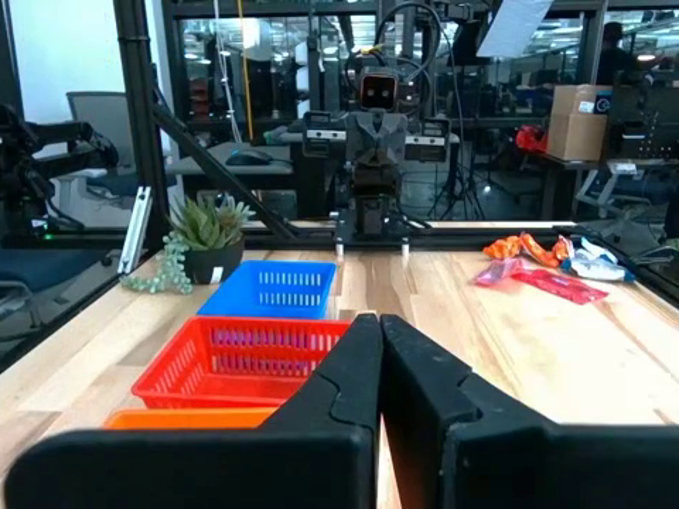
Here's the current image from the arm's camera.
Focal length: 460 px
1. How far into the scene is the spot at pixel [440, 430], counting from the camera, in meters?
0.061m
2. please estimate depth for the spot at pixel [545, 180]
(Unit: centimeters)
266.2cm
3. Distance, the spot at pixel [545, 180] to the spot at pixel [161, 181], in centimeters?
244.2cm
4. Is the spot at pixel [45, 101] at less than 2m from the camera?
No
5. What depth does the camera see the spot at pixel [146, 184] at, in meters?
0.746m
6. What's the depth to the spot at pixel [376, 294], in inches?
23.7in
